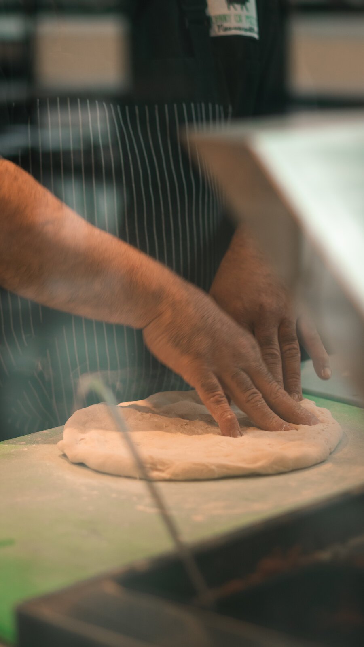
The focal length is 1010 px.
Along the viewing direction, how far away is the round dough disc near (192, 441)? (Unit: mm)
1127
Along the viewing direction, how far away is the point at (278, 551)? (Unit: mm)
799
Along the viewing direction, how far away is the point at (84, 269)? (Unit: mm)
1079
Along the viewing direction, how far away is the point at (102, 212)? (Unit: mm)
1281
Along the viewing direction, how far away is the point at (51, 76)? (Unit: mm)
1238
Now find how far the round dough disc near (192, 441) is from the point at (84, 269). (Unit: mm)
227
